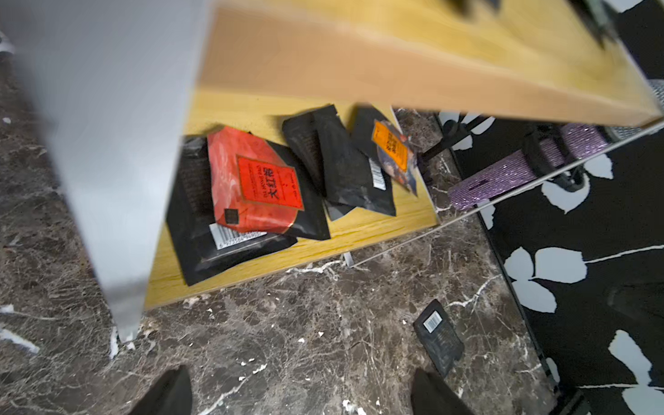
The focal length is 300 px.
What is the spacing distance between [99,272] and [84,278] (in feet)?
0.907

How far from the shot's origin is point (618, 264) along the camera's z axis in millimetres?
606

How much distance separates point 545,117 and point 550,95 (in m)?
0.017

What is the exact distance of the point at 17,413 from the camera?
21.6 centimetres

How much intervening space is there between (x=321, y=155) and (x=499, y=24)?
19.4 centimetres

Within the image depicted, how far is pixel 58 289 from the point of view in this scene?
10.10 inches

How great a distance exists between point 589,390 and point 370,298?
558mm

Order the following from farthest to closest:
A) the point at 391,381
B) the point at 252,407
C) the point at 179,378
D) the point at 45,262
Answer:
the point at 391,381
the point at 252,407
the point at 45,262
the point at 179,378

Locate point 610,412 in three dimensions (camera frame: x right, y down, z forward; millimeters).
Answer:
(544, 378, 629)

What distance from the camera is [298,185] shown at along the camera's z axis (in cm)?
23.3

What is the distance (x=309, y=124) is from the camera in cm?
26.5

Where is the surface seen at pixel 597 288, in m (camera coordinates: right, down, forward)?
(0.518, 0.151, 0.632)

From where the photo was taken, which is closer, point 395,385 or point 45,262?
point 45,262

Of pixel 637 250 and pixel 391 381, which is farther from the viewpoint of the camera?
pixel 637 250

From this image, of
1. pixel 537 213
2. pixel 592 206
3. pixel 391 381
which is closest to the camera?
pixel 391 381

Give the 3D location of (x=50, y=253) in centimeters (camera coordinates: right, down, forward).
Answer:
(-25.9, 4.0, 26.2)

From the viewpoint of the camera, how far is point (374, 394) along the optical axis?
392 millimetres

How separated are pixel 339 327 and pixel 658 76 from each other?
0.661 metres

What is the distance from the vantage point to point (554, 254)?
2.239 ft

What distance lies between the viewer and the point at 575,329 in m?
0.661

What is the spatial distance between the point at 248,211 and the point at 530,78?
158 mm

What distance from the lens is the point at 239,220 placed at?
185mm

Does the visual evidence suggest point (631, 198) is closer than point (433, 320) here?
No
